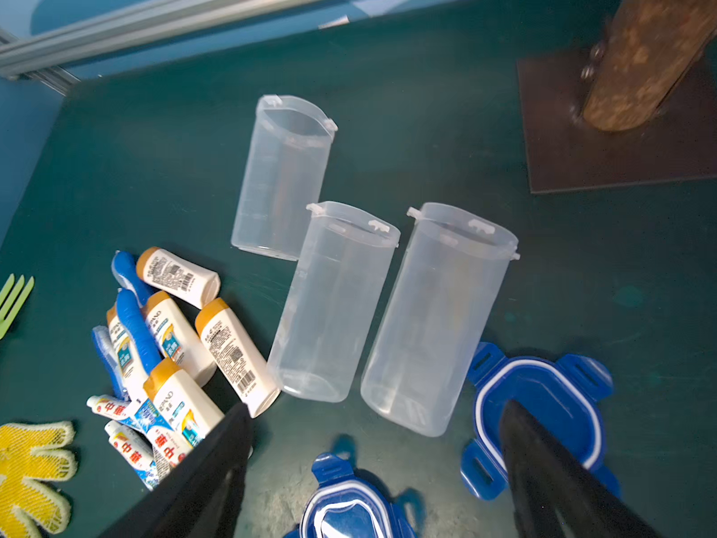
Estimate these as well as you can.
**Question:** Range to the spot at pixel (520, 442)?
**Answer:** 3.3 in

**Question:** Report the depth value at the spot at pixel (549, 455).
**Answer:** 2.8 in

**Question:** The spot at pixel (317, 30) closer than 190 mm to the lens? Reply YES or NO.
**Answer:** NO

